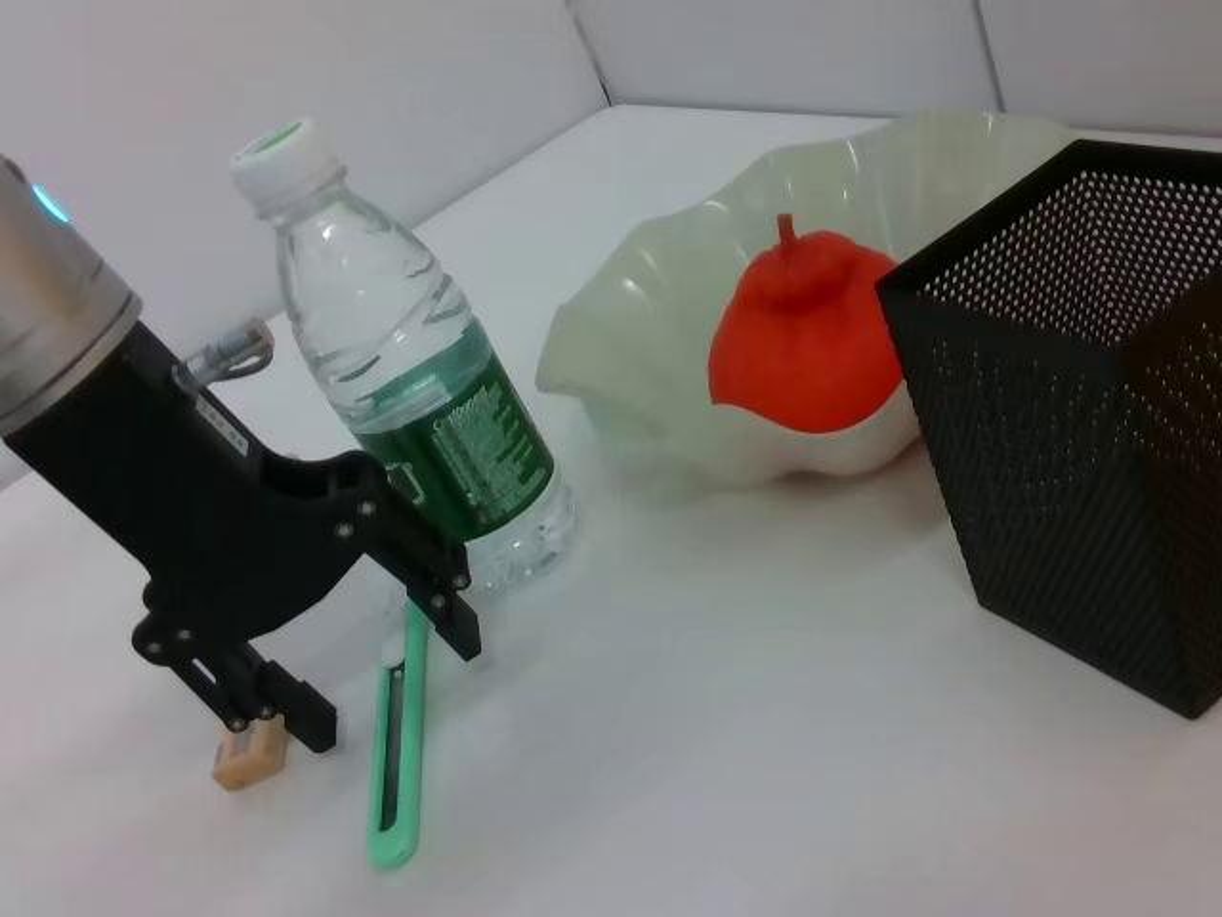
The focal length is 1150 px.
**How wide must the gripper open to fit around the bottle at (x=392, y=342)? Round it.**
2 inches

